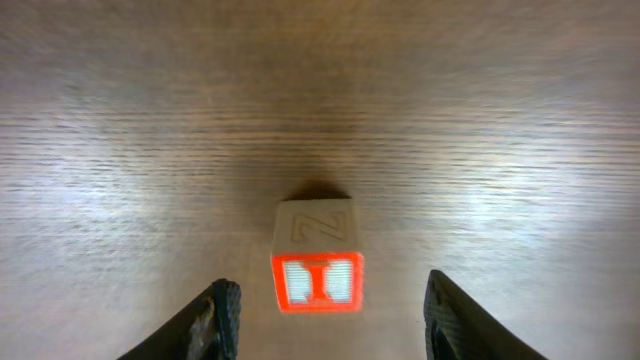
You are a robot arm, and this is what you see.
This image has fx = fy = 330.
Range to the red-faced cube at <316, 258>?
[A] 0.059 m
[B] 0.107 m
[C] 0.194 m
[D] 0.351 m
[B]
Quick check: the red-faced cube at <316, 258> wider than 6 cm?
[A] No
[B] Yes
[A]
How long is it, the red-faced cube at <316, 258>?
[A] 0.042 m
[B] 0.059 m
[A]
